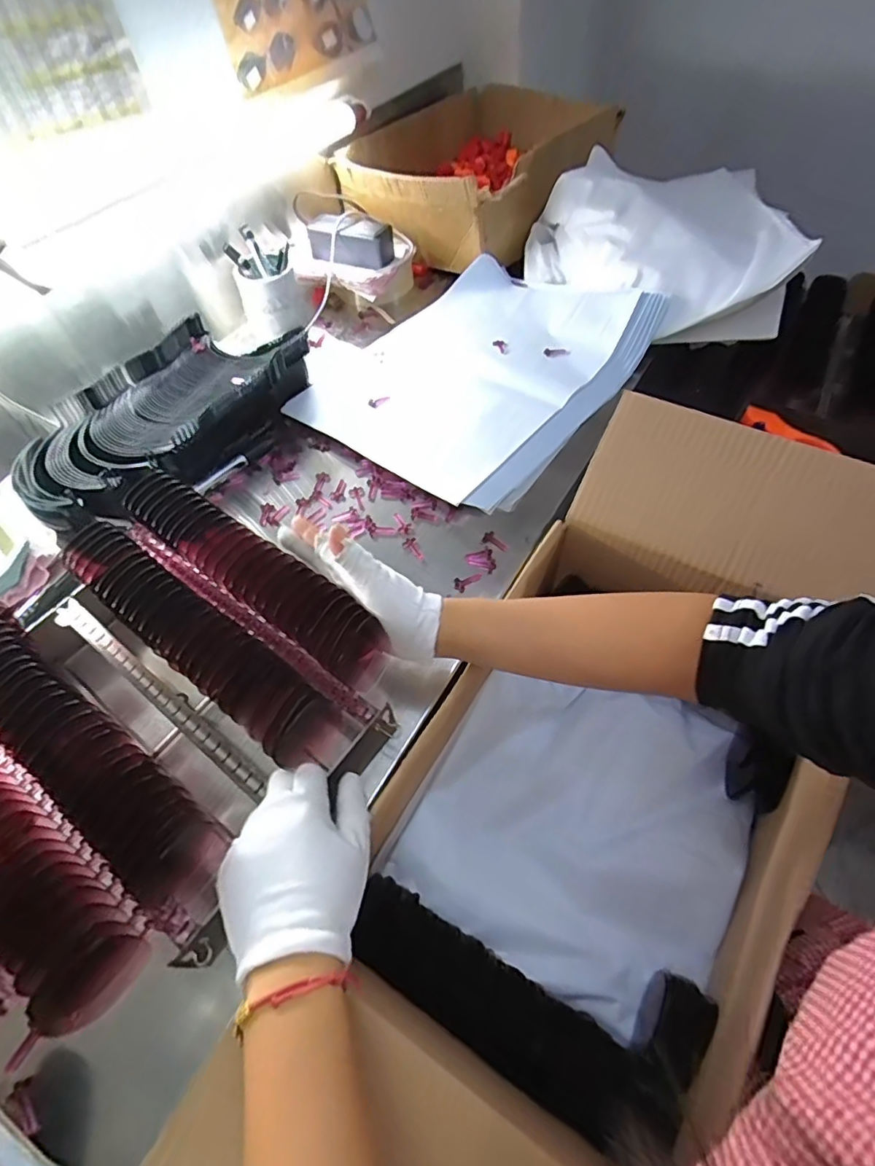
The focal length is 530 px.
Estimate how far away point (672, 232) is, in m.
0.698
